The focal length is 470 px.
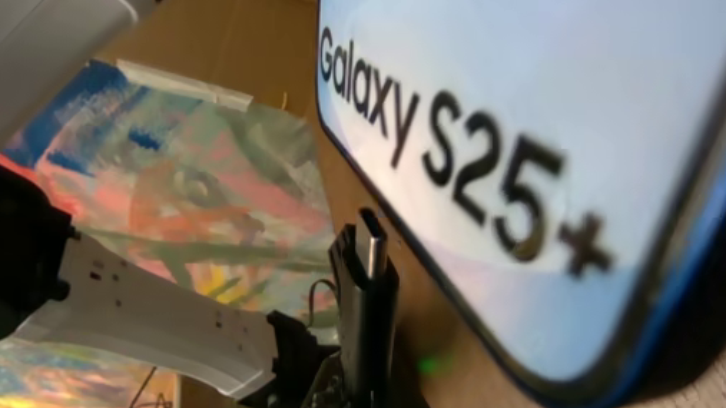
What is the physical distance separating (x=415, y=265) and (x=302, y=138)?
1.840 feet

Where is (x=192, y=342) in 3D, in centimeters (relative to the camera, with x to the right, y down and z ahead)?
(-13.5, 11.0, 36.1)

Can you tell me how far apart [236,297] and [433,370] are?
1.002 meters

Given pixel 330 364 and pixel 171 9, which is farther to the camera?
pixel 171 9

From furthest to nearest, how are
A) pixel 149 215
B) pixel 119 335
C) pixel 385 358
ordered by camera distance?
pixel 149 215
pixel 119 335
pixel 385 358

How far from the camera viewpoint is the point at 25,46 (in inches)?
6.82

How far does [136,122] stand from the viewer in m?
0.870

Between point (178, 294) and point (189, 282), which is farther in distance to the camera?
point (189, 282)

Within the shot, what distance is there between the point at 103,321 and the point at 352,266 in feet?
1.012

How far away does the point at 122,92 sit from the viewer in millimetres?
823

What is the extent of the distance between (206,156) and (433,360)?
0.696m

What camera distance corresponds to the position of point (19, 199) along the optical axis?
0.292 meters

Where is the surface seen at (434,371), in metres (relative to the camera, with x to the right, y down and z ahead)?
(0.069, 0.163, 0.446)

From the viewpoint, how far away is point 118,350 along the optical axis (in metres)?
0.329

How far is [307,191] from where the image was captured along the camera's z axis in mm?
1100

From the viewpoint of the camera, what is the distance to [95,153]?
0.897 meters

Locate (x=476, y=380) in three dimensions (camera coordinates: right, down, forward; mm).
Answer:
(97, 152, 398)

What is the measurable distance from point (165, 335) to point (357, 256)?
0.325 meters

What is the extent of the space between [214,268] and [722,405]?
45.38 inches

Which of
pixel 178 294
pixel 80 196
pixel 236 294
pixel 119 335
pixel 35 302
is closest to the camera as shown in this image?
pixel 35 302

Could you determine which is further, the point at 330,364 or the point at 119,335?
the point at 119,335

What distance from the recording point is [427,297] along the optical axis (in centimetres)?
47.9

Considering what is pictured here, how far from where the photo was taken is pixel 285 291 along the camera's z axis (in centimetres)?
136.1
